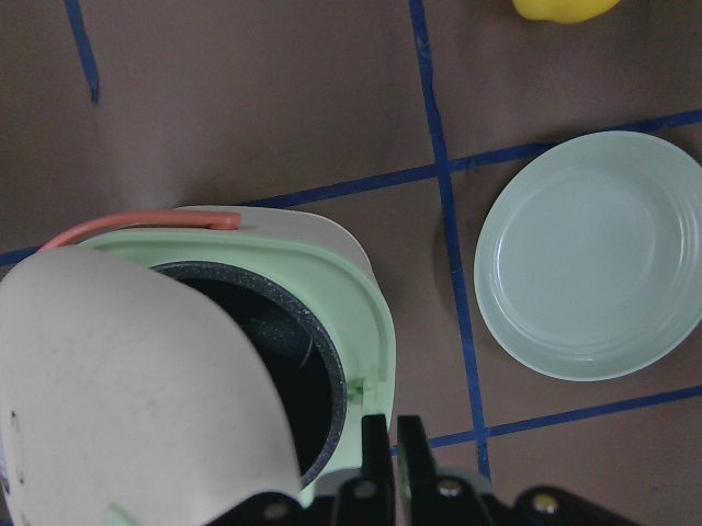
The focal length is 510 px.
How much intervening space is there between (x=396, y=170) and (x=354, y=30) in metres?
0.107

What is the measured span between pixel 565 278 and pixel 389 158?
0.573ft

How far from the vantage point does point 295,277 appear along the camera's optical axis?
235 mm

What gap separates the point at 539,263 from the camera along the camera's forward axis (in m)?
0.411

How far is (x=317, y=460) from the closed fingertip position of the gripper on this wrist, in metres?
0.108

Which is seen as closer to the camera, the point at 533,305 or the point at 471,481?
the point at 471,481

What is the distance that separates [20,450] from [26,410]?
20 millimetres

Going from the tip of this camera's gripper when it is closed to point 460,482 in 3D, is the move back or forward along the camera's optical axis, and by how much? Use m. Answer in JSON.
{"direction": "back", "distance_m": 0.045}

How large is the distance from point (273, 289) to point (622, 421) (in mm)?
381

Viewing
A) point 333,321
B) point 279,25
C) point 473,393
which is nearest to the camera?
point 333,321

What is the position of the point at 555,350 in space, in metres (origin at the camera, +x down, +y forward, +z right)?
(0.076, 0.424, 0.166)

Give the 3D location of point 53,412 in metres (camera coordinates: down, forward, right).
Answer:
(0.061, 0.201, -0.121)

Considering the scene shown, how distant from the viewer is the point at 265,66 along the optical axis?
37.5 centimetres

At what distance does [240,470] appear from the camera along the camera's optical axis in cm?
17.8

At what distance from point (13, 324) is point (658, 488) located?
536mm

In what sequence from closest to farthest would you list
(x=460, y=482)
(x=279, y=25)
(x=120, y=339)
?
1. (x=460, y=482)
2. (x=120, y=339)
3. (x=279, y=25)

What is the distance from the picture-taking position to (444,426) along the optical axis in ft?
1.481

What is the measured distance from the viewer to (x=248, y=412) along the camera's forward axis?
0.187m

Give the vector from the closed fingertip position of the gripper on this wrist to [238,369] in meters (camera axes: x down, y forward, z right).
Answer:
(-0.018, 0.033, -0.056)

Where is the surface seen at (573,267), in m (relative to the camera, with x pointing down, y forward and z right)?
(0.007, 0.414, 0.176)

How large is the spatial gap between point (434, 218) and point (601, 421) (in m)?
0.243

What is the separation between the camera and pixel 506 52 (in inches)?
14.87

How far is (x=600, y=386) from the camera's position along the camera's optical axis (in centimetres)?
44.7

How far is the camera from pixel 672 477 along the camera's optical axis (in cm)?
47.1

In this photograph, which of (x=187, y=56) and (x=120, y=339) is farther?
(x=187, y=56)

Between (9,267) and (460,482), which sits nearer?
(460,482)

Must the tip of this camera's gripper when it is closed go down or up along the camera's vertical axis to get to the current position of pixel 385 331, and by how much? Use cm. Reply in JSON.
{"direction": "up", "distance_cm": 2.5}
